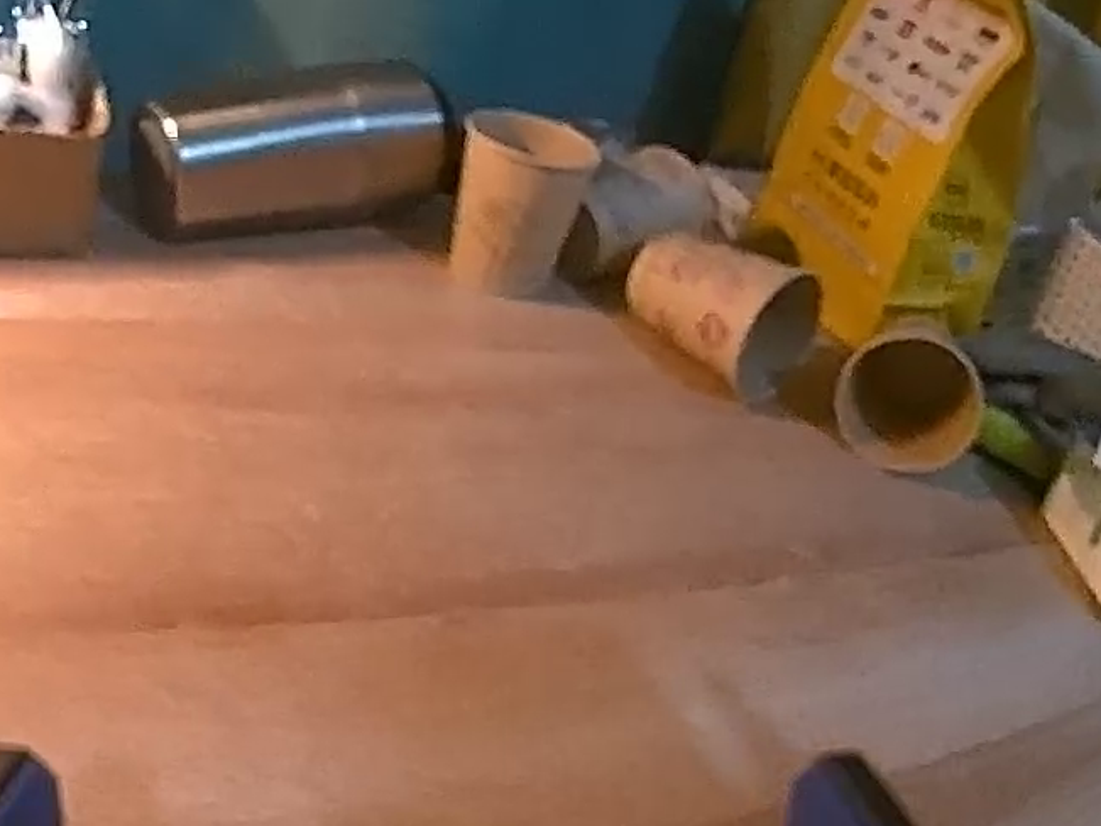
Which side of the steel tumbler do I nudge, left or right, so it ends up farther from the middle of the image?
right

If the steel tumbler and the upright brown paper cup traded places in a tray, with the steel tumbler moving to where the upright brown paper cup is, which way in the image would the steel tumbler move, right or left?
right

